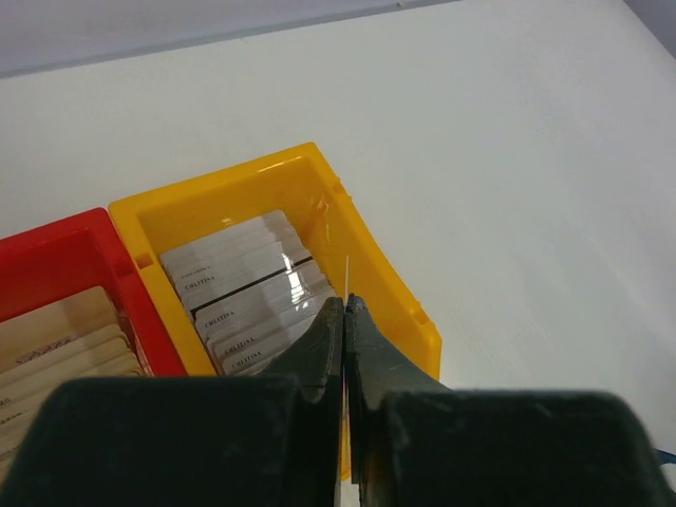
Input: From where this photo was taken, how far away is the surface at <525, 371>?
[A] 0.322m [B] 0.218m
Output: [A] 0.322m
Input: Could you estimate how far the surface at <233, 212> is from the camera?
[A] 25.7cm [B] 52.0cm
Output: [A] 25.7cm
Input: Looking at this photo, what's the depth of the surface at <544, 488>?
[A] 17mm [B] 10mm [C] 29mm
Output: [C] 29mm
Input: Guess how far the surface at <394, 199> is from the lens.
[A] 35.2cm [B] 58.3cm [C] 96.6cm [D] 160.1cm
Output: [A] 35.2cm
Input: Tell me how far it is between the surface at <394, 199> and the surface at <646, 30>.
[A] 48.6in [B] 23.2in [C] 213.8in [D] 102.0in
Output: [B] 23.2in
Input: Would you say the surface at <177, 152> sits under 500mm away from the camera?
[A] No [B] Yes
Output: [B] Yes
